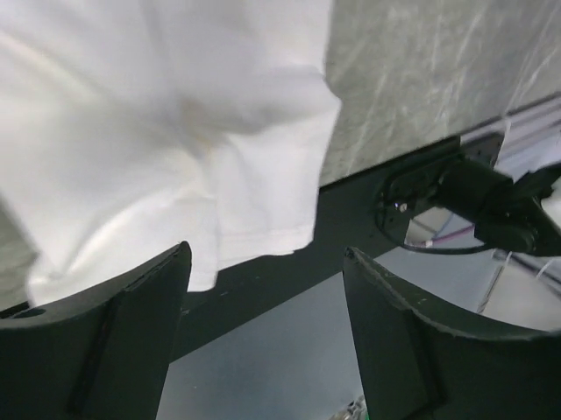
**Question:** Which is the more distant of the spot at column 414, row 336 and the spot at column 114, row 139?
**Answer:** the spot at column 114, row 139

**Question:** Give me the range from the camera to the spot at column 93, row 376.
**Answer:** 2.9 in

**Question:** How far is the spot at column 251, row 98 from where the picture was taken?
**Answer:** 9.1 in

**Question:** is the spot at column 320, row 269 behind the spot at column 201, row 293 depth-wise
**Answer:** yes

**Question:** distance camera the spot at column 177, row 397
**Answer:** 13.5 in

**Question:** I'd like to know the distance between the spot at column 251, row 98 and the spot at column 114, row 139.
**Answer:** 3.6 in

